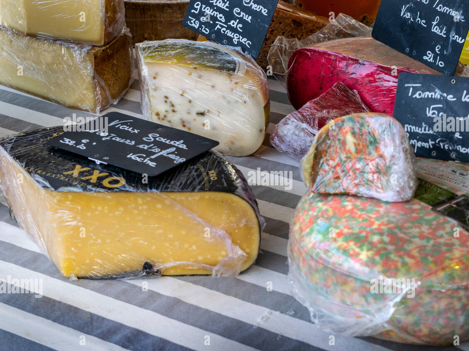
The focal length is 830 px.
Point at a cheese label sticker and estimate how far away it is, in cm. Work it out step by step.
Location: (132, 142)
Edges: (53, 137), (218, 144)
Apparent size = sqrt((218 - 53)**2 + (144 - 137)**2) = 165 px
Real size ~ 16.0 cm
Distance from the camera = focal length * real size / apparent size = 830 * 16.0 / 165 = 80.5 cm
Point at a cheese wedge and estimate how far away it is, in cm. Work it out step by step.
Location: (205, 92)
Edges: (136, 51), (266, 125)
Apparent size = sqrt((266 - 136)**2 + (125 - 51)**2) = 150 px
Real size ~ 17.0 cm
Distance from the camera = focal length * real size / apparent size = 830 * 17.0 / 150 = 94.1 cm
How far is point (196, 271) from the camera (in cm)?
79.0
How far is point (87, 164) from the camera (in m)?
0.779
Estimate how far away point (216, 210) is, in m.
0.764
